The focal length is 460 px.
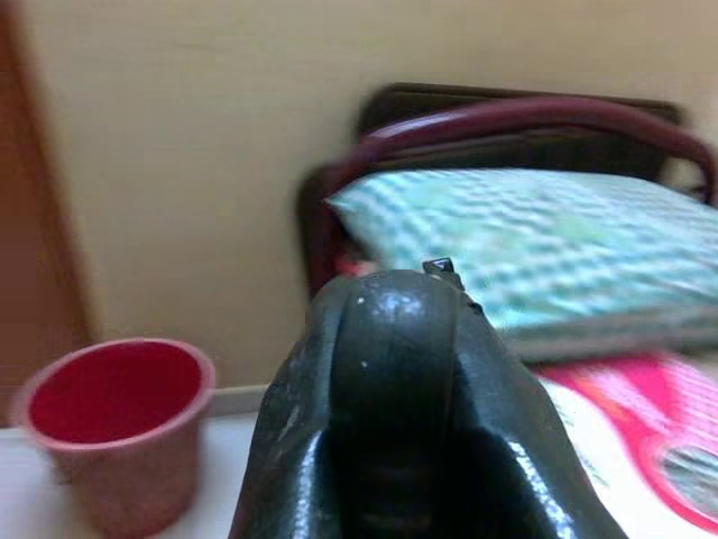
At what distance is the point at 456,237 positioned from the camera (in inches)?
20.71

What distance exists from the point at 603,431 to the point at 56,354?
3.353 feet

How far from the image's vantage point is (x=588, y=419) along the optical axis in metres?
0.441

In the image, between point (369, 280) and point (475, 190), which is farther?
point (475, 190)

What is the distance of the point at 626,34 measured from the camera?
875 mm

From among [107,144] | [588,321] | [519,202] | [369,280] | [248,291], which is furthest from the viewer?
[248,291]

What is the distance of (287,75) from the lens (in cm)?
82.4

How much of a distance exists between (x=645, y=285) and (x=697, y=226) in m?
0.195

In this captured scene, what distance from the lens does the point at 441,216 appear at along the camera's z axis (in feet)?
1.876

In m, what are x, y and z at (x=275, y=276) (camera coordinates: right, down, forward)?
(-0.178, 0.026, 0.968)

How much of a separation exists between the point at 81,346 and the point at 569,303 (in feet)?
3.130

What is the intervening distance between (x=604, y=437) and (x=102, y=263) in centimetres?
88.5

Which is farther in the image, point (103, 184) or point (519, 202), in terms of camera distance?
point (103, 184)

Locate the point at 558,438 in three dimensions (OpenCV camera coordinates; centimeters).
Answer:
(2.6, 2.3, 6.0)

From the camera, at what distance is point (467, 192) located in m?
0.629

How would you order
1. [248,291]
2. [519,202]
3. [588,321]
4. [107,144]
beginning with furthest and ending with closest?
1. [248,291]
2. [107,144]
3. [519,202]
4. [588,321]

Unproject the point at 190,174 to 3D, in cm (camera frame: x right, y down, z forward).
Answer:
(-31.7, -16.8, 85.4)

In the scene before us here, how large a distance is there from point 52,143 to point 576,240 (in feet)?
2.838

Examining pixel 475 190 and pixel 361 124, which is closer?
pixel 475 190

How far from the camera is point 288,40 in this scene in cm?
80.8

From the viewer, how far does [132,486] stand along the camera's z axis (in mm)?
794

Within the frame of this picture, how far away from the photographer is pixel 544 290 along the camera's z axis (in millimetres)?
479

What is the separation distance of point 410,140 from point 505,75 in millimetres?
261
